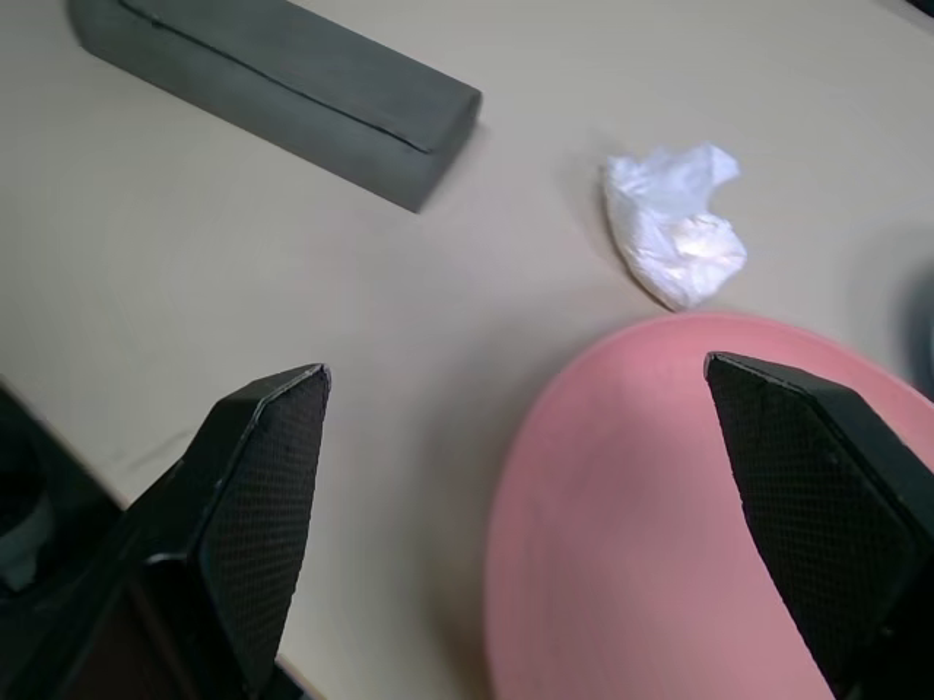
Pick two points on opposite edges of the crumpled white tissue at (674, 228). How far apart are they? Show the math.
Real size ≈ 4.7 cm
Edges: (613, 237), (729, 222)
Apparent size = √((729 - 613)² + (237 - 222)²) = 117 px
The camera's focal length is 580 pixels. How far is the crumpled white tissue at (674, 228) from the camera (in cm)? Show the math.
Distance = focal length · real size / apparent size = 580 · 4.7 / 117 = 23.3 cm
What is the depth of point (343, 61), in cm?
22.3
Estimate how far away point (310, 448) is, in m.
0.091
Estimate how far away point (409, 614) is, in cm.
15.6
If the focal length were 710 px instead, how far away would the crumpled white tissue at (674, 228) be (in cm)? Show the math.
Distance = focal length · real size / apparent size = 710 · 4.7 / 117 = 28.5 cm
